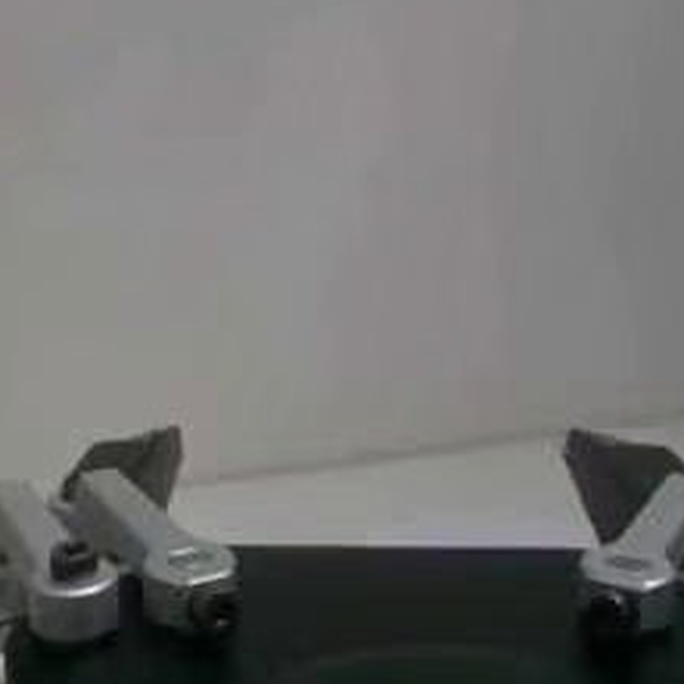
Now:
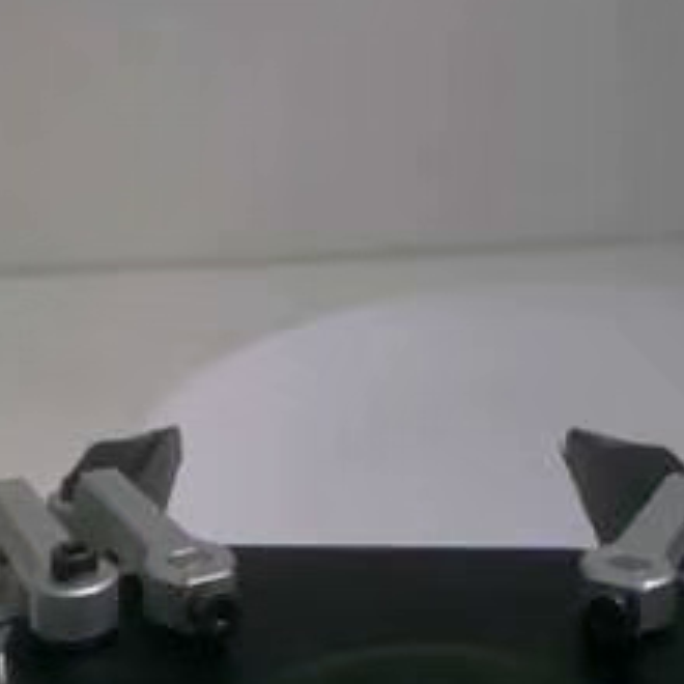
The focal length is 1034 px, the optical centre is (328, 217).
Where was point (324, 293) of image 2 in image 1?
[297, 512]
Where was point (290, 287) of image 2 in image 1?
[264, 506]
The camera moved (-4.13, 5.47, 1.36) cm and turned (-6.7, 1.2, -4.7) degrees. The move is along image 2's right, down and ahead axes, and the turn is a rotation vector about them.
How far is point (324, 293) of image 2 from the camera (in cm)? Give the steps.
Match in image 1: (297, 512)
Lens distortion: small
Corrected for the turn = (297, 512) rotated by (6.7, -1.2, 4.7) degrees = (258, 381)
Parallax in y = 381 − 293 = 88 px
Pixels from centre = 381 − 217 = 164 px
Depth = (focal length × move down − pixels from centre × move ahead) / parallax = (1034 × 5.47 − 164 × 1.36) / 88 = (5655.98 − 223.04) / 88 = 5432.94 / 88 = 61.7 cm
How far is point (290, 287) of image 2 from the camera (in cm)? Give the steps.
Match in image 1: (264, 506)
Lens distortion: small
Corrected for the turn = (264, 506) rotated by (6.7, -1.2, 4.7) degrees = (226, 373)
Parallax in y = 373 − 287 = 86 px
Pixels from centre = 373 − 217 = 156 px
Depth = (focal length × move down − pixels from centre × move ahead) / parallax = (1034 × 5.47 − 156 × 1.36) / 86 = (5655.98 − 212.16) / 86 = 5443.82 / 86 = 63.3 cm
